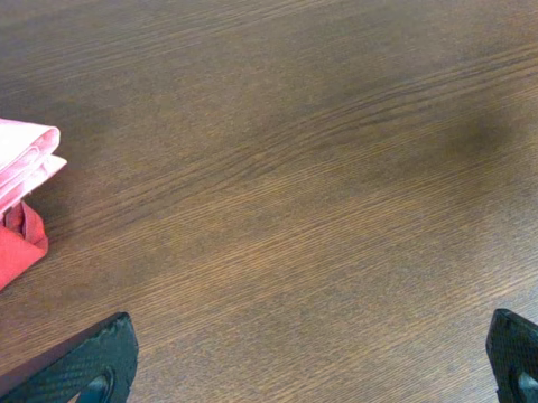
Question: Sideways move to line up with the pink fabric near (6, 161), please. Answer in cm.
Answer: 21 to the left

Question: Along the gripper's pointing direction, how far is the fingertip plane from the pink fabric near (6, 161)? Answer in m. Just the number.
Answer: 0.16

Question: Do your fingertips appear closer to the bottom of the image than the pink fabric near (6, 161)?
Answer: yes

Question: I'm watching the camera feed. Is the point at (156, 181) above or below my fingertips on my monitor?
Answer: above

